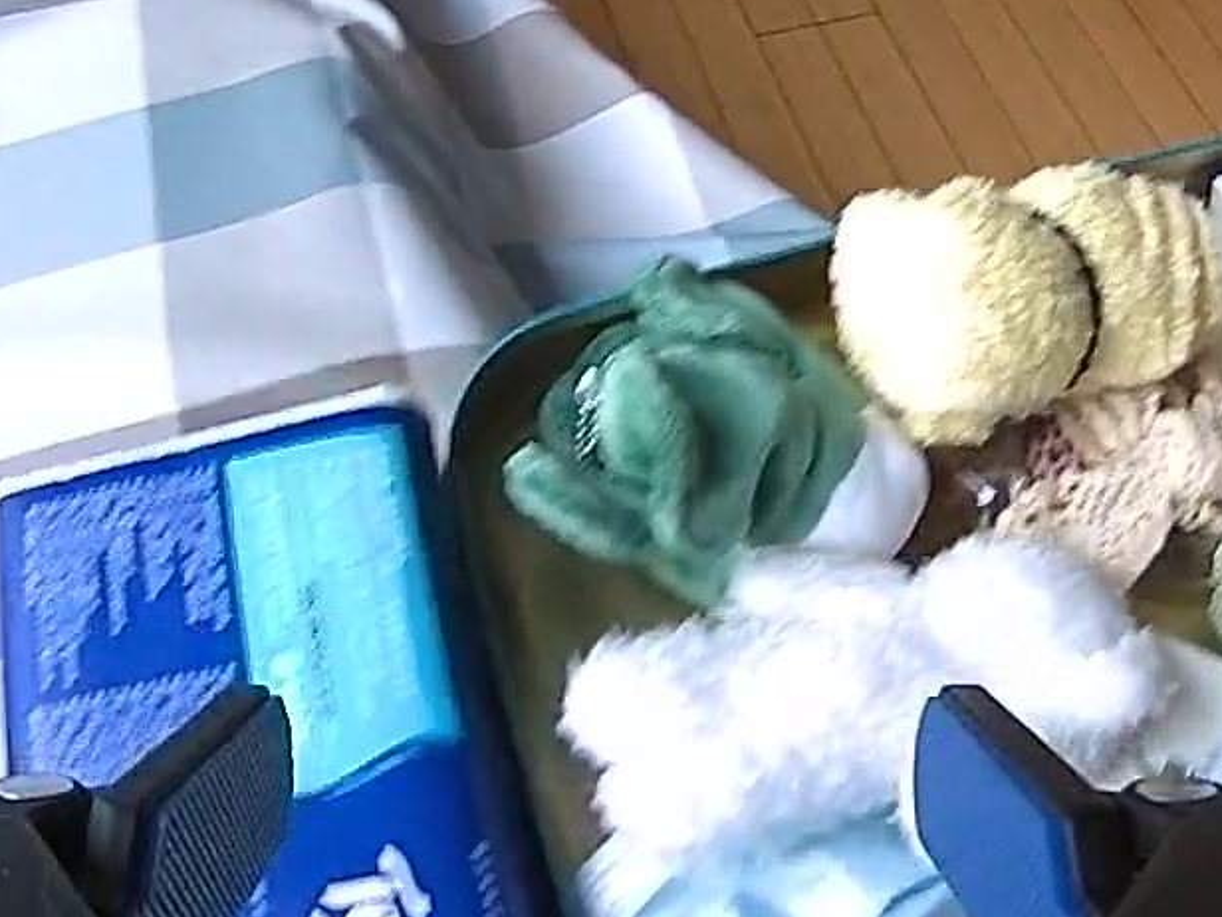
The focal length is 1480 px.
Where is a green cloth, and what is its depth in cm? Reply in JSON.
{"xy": [699, 449], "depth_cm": 27.5}
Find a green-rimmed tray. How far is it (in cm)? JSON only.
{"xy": [485, 429], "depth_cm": 32.3}
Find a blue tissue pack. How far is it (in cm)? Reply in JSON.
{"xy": [322, 667], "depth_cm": 26.2}
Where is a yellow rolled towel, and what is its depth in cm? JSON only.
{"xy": [957, 310], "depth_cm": 29.0}
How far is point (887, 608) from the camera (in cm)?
26.8
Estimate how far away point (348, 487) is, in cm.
28.7
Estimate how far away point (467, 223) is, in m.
0.446
